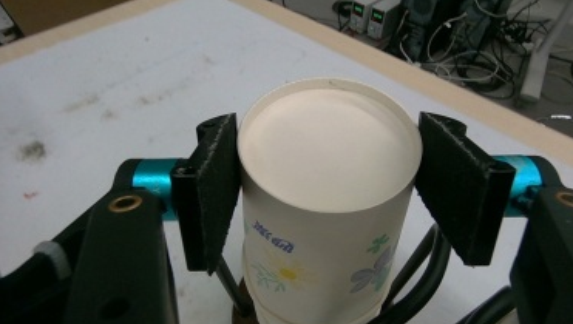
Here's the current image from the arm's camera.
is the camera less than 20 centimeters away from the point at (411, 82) No
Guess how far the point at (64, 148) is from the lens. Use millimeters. That's 330 millimeters.
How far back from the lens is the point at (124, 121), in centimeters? 35.5 centimeters or so.
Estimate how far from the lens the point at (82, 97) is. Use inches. It's about 15.0 inches away.
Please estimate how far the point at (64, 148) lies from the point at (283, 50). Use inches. Best guess: 10.7 inches.
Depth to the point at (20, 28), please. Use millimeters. It's about 1505 millimeters away.
